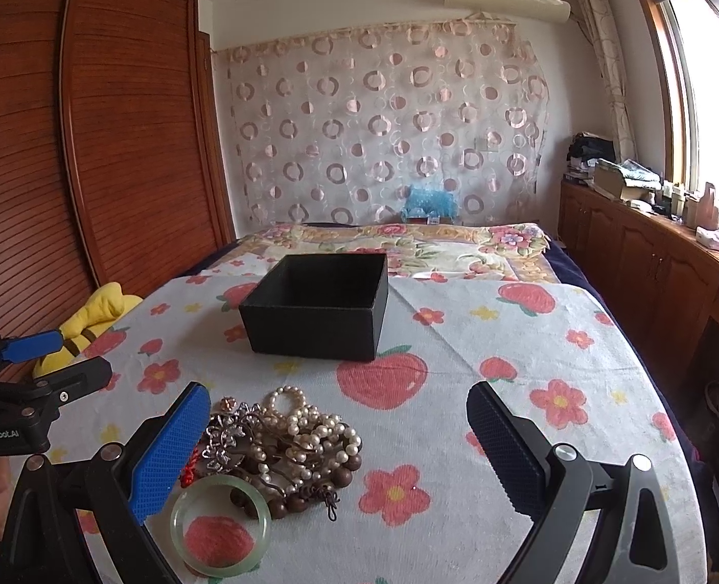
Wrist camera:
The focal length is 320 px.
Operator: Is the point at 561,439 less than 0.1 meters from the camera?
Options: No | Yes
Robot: No
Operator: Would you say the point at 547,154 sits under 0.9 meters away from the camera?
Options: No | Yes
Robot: No
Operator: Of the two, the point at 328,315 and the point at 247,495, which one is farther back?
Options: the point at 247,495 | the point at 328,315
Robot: the point at 328,315
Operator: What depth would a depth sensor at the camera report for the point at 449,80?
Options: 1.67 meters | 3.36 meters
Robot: 1.67 meters
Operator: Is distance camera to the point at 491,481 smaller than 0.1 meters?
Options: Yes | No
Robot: No
